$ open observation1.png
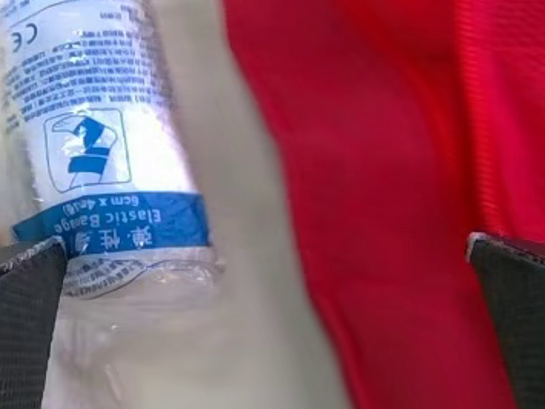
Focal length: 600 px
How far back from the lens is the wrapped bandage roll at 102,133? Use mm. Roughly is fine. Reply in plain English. The camera is separated from the wrapped bandage roll at 102,133 by 112 mm.
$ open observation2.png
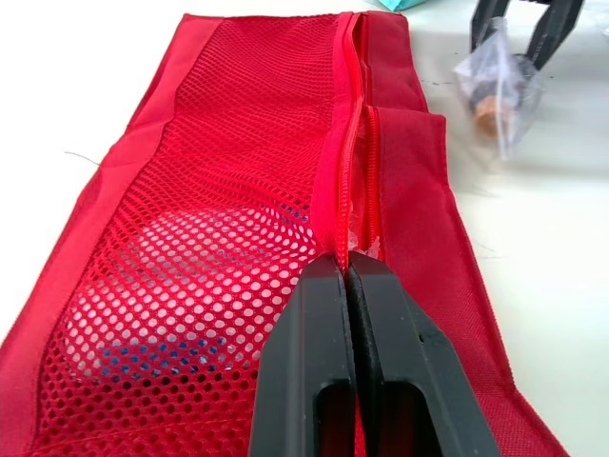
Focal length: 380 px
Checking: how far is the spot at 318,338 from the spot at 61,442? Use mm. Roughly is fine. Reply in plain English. The segment joining the spot at 318,338 and the spot at 61,442 has a length of 86 mm.
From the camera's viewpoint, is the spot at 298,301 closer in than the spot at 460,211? yes
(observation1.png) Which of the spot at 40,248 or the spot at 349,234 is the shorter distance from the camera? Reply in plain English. For the spot at 40,248 versus the spot at 349,234, closer to the camera is the spot at 40,248.
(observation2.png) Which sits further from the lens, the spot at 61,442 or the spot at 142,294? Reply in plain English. Of the pair the spot at 142,294 and the spot at 61,442, the one farther out is the spot at 142,294.
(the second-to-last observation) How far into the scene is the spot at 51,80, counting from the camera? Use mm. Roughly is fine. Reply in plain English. The spot at 51,80 is at a depth of 117 mm.
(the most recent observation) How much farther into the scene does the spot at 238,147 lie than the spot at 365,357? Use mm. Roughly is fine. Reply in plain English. The depth of the spot at 238,147 minus the depth of the spot at 365,357 comes out to 108 mm.
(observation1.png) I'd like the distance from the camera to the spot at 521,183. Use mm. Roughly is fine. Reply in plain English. The distance between the lens and the spot at 521,183 is 127 mm.
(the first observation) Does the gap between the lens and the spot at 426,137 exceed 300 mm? no
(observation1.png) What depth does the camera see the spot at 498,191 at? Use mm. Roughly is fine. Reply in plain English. Looking through the camera, the spot at 498,191 is about 124 mm away.
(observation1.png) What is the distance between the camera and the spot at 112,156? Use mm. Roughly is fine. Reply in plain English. The z-distance from the camera to the spot at 112,156 is 111 mm.
